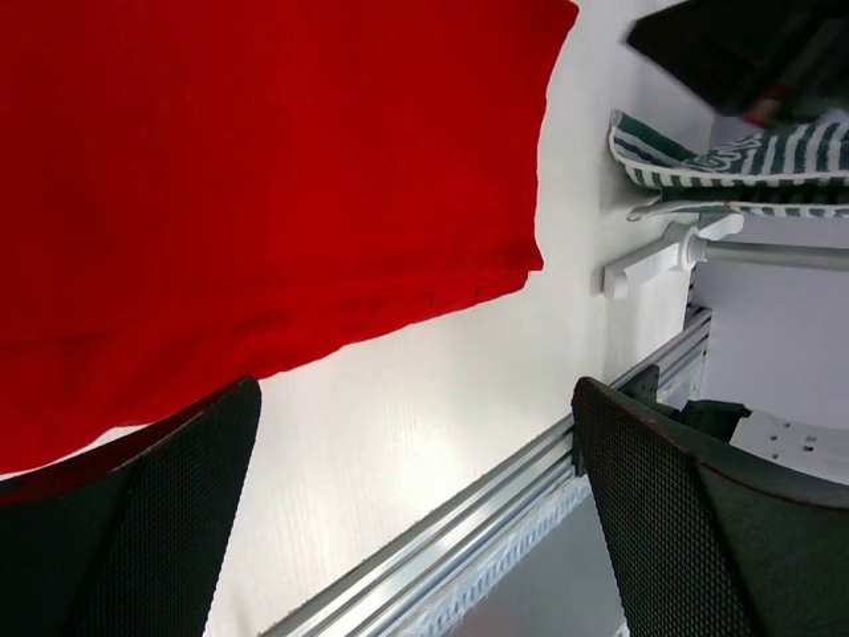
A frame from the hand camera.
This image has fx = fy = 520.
How far does the hand need to go straight ahead to be even with the green-and-white striped garment located at (x=800, y=162)? Tell me briefly.
=> Estimated 27.9cm.
Fingertips to the red cloth located at (x=252, y=186): how far? Tell me briefly.
=> Roughly 12.9cm.
Is the green-and-white striped garment located at (x=800, y=162) left or right of the gripper, and by how much? Tell me briefly.
=> Roughly 30.7cm right for the green-and-white striped garment located at (x=800, y=162).
